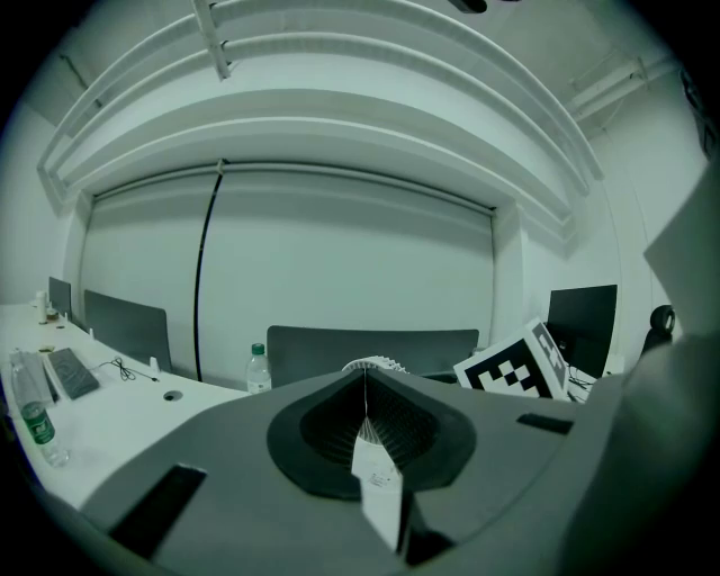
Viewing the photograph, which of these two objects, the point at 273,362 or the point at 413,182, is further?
the point at 413,182

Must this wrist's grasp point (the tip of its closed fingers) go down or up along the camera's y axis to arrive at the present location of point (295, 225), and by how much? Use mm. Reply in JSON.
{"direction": "up", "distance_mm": 346}

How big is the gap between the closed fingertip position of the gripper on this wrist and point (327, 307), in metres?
0.698

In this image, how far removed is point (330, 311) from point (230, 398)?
0.531m

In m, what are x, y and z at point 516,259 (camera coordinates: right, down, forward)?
(0.956, -0.164, 0.832)

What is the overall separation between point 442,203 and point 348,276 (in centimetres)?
73.8

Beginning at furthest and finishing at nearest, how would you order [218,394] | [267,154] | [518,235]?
[518,235] → [267,154] → [218,394]

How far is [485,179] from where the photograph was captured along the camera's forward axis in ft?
2.487

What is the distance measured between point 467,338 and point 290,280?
0.813 metres

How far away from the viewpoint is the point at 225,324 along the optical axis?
691mm

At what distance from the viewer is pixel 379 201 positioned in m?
0.853

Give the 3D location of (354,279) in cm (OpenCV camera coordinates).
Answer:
(-3.5, -3.0, 81.3)

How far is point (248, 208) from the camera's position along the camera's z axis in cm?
72.6

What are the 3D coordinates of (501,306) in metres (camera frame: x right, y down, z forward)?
(0.894, 0.134, 0.913)

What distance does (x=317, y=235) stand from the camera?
2.585 feet

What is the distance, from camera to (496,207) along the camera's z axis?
96.6 centimetres

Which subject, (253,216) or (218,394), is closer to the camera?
(218,394)

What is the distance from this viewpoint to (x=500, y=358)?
0.327 feet

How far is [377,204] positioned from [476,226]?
0.690 meters

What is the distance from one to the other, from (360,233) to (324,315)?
438mm

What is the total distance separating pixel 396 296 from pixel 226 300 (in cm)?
84.6

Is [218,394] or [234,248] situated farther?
[234,248]

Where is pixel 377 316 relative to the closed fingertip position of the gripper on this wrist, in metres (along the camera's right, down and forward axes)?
(0.067, 0.099, 0.716)

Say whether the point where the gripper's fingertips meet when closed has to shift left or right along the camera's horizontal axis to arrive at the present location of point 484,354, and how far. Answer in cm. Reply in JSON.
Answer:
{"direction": "right", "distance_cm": 8.7}

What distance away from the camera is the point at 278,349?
1.544ft

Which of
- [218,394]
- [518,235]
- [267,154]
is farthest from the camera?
[518,235]

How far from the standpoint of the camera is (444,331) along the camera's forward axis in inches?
23.39
